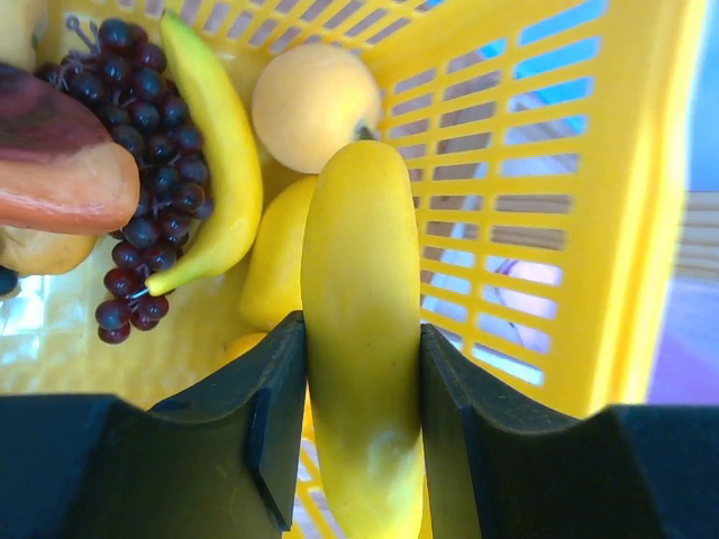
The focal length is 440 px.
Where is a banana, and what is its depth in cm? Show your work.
Location: (361, 249)
Edge pixels: (308, 341), (419, 339)
Size in pixels = sqrt((419 - 308)^2 + (341 - 339)^2) = 111 px
Physical size ≈ 3.2 cm
Distance = focal length * physical size / size in pixels = 440 * 3.2 / 111 = 12.7 cm
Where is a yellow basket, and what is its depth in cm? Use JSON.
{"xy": [547, 201], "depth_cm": 19.4}
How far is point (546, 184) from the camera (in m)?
0.19
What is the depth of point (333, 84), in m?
0.25
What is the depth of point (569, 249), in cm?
18.4
